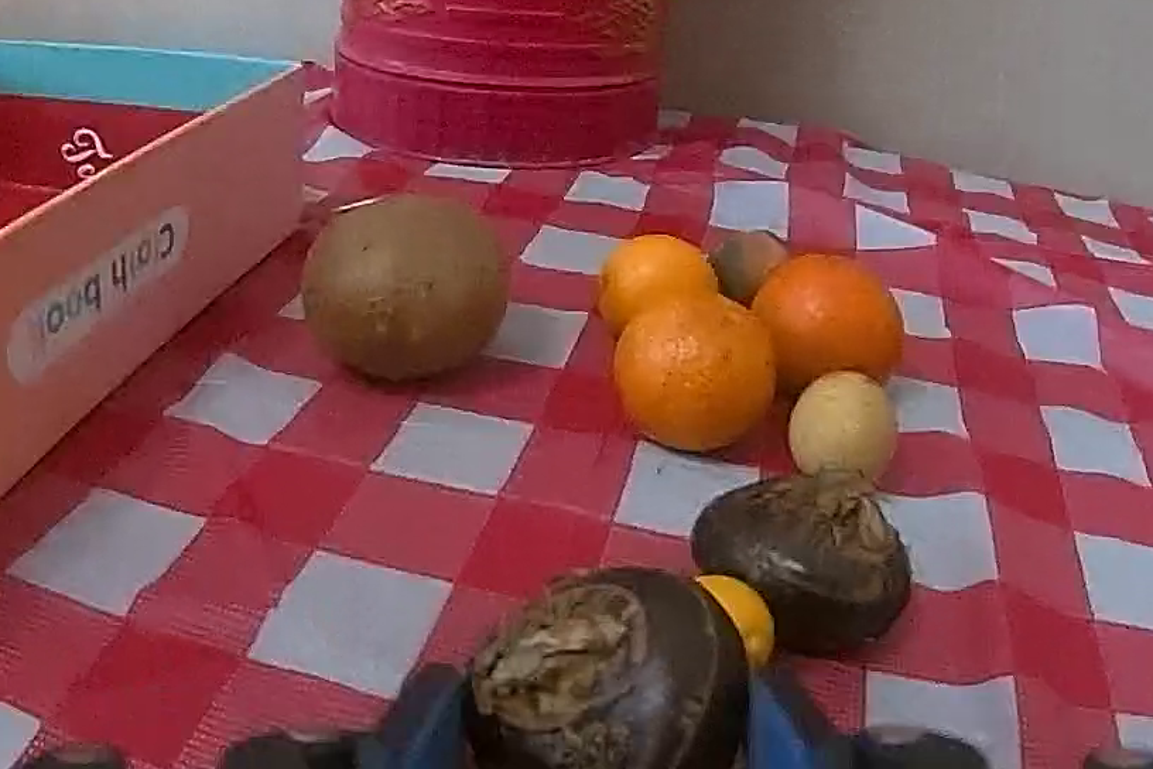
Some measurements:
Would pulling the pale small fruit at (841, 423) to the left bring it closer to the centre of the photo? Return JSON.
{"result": "yes"}
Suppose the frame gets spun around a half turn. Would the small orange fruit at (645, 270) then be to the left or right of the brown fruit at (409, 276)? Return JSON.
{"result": "left"}
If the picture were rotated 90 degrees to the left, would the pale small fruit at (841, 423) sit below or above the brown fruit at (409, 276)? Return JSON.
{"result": "above"}
